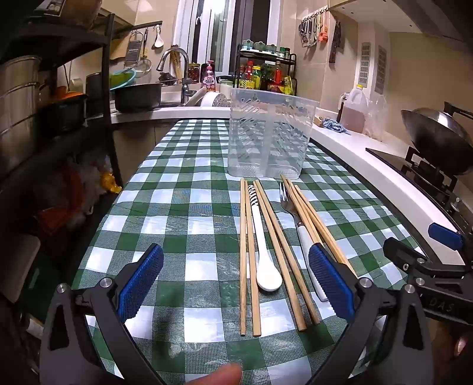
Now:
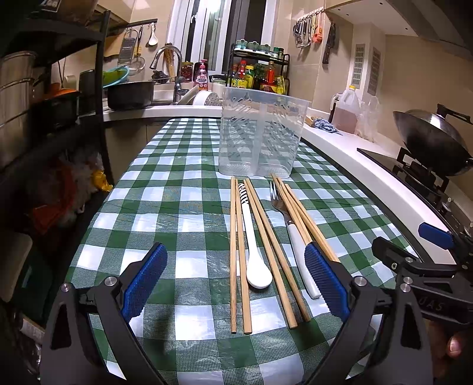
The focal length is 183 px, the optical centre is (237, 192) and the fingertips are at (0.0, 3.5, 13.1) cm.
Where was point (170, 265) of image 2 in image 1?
[179, 268]
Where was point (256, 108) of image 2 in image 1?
[264, 108]
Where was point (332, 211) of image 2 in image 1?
[341, 212]
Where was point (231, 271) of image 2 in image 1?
[241, 274]
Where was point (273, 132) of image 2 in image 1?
[282, 133]
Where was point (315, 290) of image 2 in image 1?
[323, 292]
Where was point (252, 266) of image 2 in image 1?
[261, 269]
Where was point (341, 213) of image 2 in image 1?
[350, 214]
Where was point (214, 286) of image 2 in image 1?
[224, 289]
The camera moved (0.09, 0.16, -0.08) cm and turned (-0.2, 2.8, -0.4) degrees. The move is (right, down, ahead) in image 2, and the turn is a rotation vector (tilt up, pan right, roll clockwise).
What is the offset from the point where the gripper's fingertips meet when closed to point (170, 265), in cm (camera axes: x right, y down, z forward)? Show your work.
Match in image 1: (179, 268)
Lens distortion: too large to triangulate
Depth by eye ~ 15.9 cm
Right of the camera ~ -6.5 cm
Down from the camera ~ 7.0 cm
From the fingertips = (right, down, depth) - fingertips = (-6.5, 7.0, 15.9) - (0.0, 3.5, 13.1) = (-6.5, 3.5, 2.8) cm
Between the fingers? no
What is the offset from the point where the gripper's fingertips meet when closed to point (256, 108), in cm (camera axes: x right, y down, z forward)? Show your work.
Match in image 1: (264, 108)
Lens distortion: small
Without the rotation = (264, 108) rotated by (0.2, -2.8, 0.4) degrees = (256, 108)
Parallax in x = 256 - 256 = 0 px, too small to triangulate
Depth by eye ~ 26.8 cm
Right of the camera ~ 3.0 cm
Down from the camera ~ -13.4 cm
From the fingertips = (right, down, depth) - fingertips = (3.0, -13.4, 26.8) - (0.0, 3.5, 13.1) = (3.0, -16.9, 13.7) cm
Between the fingers? no
